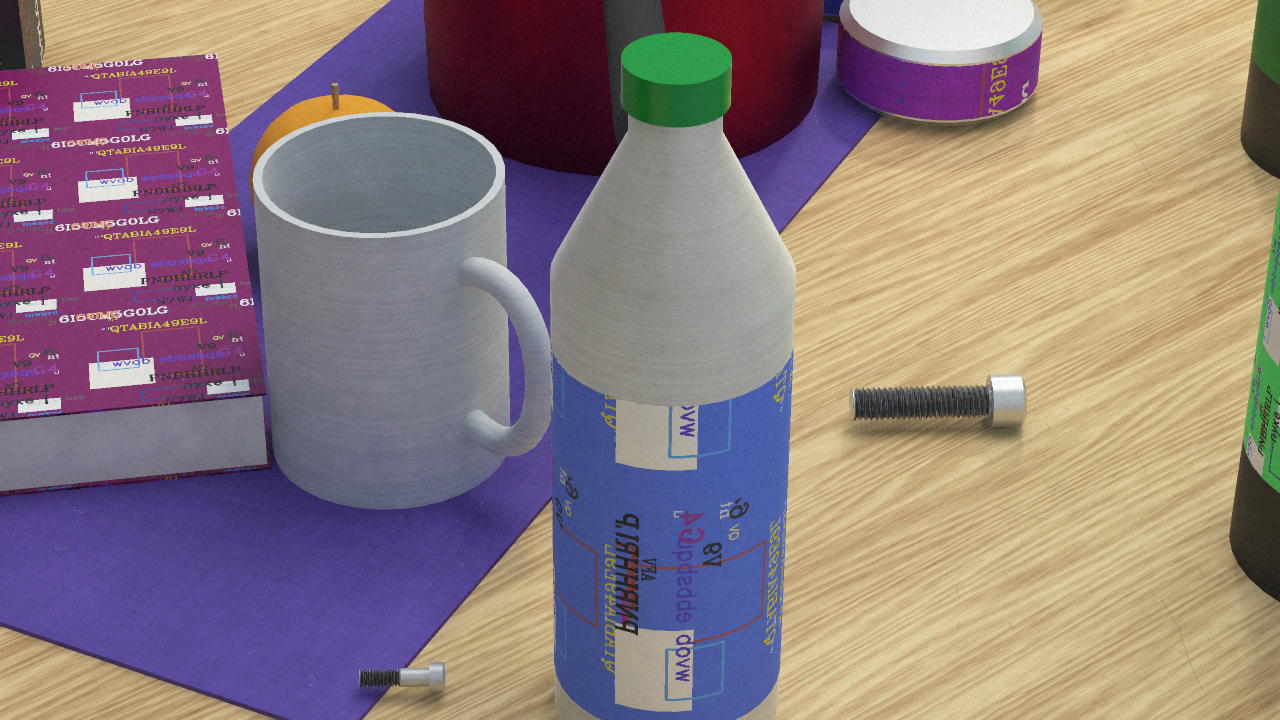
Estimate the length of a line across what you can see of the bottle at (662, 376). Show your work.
Real size: about 6.8 cm
Edge pixels: (551, 376), (791, 376)
Size in pixels = 791 - 551 = 240 px
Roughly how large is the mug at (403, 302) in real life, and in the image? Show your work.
Real size: about 13.5 cm
Edge pixels: (389, 112), (419, 506)
Size in pixels = sqrt((419 - 389)^2 + (506 - 112)^2) = 395 px
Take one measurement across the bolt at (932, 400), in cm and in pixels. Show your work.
Real size: about 6.2 cm
Edge pixels: (849, 400), (1026, 400)
Size in pixels = 1026 - 849 = 177 px
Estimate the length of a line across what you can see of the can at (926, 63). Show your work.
Real size: about 8.3 cm
Edge pixels: (837, 63), (1039, 63)
Size in pixels = 1039 - 837 = 202 px
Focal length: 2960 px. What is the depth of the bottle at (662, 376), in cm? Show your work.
Distance = focal length * real size / size in pixels = 2960 * 6.8 / 240 = 83.9 cm
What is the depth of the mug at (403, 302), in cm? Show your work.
Distance = focal length * real size / size in pixels = 2960 * 13.5 / 395 = 101.2 cm
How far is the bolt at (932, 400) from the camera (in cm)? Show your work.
Distance = focal length * real size / size in pixels = 2960 * 6.2 / 177 = 103.7 cm
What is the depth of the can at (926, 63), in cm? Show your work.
Distance = focal length * real size / size in pixels = 2960 * 8.3 / 202 = 121.6 cm
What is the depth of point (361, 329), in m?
0.959
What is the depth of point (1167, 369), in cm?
107.6
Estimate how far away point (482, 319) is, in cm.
97.7
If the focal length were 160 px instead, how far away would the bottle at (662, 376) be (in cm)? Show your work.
Distance = focal length * real size / size in pixels = 160 * 6.8 / 240 = 4.5 cm
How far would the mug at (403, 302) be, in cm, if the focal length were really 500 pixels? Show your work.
Distance = focal length * real size / size in pixels = 500 * 13.5 / 395 = 17.1 cm
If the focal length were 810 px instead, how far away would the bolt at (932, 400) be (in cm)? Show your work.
Distance = focal length * real size / size in pixels = 810 * 6.2 / 177 = 28.4 cm
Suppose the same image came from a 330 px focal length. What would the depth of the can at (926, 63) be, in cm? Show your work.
Distance = focal length * real size / size in pixels = 330 * 8.3 / 202 = 13.6 cm
